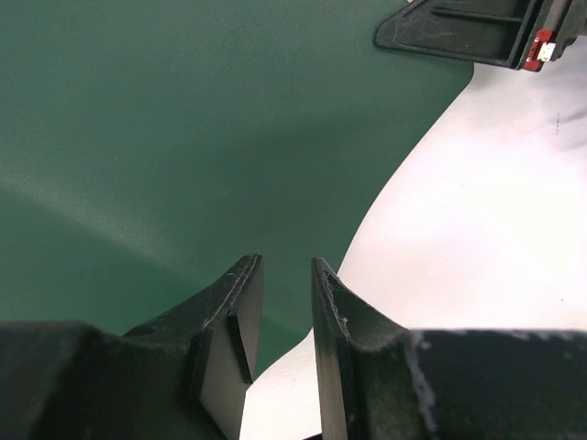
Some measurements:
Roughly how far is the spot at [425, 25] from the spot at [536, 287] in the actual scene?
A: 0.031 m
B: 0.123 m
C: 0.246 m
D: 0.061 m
C
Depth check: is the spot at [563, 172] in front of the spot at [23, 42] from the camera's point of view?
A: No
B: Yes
A
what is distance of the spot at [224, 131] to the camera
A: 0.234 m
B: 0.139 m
A
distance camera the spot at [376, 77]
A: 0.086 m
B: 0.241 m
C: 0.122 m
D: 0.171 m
B
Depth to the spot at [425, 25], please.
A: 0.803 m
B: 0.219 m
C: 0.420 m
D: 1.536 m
B
